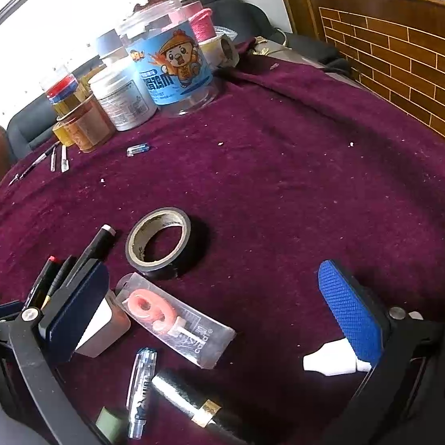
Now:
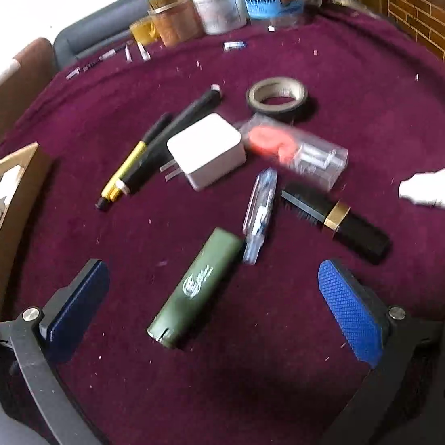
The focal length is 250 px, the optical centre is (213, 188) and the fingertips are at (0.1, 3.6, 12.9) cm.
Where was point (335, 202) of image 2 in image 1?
[208, 396]
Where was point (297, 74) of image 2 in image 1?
[196, 184]
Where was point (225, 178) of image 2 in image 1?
[113, 347]
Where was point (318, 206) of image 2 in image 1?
[191, 397]
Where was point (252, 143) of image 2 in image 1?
[130, 311]
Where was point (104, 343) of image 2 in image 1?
out of view
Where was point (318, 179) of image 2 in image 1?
[199, 357]
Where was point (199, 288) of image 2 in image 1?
out of view
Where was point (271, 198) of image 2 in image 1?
[148, 380]
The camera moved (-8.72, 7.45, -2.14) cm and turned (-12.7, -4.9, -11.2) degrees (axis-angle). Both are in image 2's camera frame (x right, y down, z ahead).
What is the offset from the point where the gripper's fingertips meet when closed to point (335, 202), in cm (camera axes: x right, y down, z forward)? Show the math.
Same point in image 1: (208, 396)
Lens distortion: too large to triangulate
Estimated depth ≈ 13.7 cm
Right of the camera ≈ 7.4 cm
Down from the camera ≈ 0.8 cm
Offset = (right, down, depth) − fingertips = (7.4, 0.8, 13.7) − (0.1, 3.6, 12.9) = (7.3, -2.8, 0.8) cm
Between the fingers? no
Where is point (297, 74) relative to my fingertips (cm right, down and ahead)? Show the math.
Same point in image 1: (196, 184)
Lens distortion: too large to triangulate
Estimated depth ≈ 25.2 cm
Right of the camera ≈ 9.6 cm
Down from the camera ≈ -12.9 cm
Offset = (right, down, depth) − fingertips = (9.6, -12.9, 25.2) − (0.1, 3.6, 12.9) = (9.5, -16.5, 12.3) cm
Between the fingers? no
